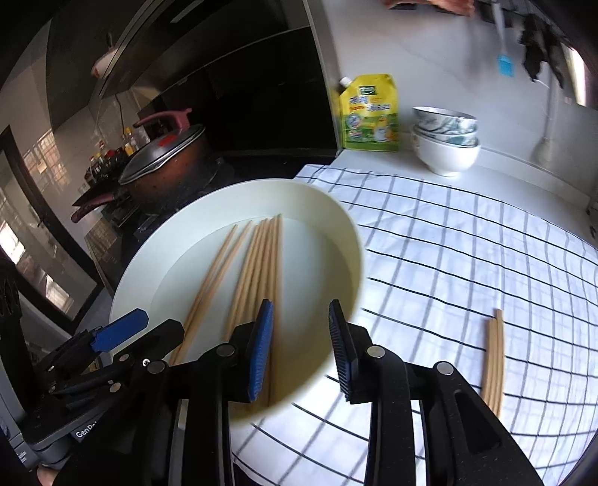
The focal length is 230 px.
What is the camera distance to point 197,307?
251 millimetres

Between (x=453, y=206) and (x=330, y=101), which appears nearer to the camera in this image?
(x=453, y=206)

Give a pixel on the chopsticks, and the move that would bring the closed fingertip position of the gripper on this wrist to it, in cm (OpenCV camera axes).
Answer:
(258, 269), offset (-5.0, -1.9, 13.5)

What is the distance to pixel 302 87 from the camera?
389 millimetres

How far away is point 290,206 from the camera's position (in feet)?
0.983

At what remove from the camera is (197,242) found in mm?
336

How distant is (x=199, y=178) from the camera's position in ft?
1.194

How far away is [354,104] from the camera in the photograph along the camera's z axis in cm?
41.8

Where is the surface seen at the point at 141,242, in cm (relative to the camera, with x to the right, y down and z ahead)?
(-30.6, -2.4, 36.6)

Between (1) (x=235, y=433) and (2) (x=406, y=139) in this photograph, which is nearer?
(1) (x=235, y=433)

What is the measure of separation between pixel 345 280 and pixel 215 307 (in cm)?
15.0

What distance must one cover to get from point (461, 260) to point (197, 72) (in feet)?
2.447

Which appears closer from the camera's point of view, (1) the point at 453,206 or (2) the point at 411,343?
(2) the point at 411,343

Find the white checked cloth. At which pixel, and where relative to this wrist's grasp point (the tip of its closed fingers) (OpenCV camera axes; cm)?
(467,243), offset (22.3, -5.2, 12.1)

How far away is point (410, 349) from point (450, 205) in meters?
0.231

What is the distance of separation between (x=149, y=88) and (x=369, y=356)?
3.631ft

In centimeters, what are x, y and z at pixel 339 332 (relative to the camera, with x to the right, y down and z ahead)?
(1.7, 3.3, 9.3)

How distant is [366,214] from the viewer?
0.327 metres

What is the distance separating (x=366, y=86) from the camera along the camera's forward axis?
0.387m
